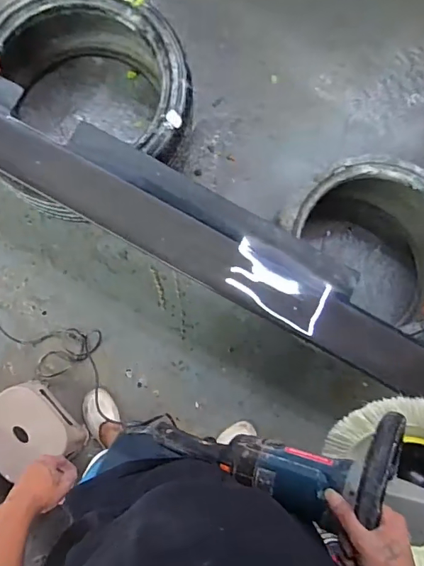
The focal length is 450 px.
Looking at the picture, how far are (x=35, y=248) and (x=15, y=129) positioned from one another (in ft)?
1.22

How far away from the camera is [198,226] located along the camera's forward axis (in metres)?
1.43

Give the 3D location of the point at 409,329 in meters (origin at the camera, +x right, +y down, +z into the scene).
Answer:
(0.568, 0.141, 1.345)

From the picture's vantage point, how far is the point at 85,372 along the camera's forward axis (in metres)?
1.45

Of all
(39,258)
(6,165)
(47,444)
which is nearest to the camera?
(47,444)

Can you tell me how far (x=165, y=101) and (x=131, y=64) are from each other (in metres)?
0.41

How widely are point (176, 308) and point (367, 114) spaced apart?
3.137ft

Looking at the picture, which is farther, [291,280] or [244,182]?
[244,182]

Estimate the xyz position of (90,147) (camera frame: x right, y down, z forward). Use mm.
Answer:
(-353, -382, 1359)

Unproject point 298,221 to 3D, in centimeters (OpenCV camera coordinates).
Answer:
(24.5, -16.6, 136.3)

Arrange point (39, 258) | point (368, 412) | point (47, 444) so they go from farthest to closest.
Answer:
point (39, 258)
point (47, 444)
point (368, 412)

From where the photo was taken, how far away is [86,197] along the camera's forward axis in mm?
1400

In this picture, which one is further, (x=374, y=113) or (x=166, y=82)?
(x=374, y=113)

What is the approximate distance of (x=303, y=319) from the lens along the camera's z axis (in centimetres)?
136.5

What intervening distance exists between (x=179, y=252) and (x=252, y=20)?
928 mm

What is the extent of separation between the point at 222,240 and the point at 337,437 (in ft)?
2.71

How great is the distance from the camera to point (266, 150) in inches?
67.66

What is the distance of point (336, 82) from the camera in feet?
5.87

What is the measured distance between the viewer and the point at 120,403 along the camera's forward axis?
4.673ft

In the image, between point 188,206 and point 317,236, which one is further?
point 317,236

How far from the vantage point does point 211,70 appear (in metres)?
1.70

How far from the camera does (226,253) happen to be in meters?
1.44

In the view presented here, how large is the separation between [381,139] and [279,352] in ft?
2.80
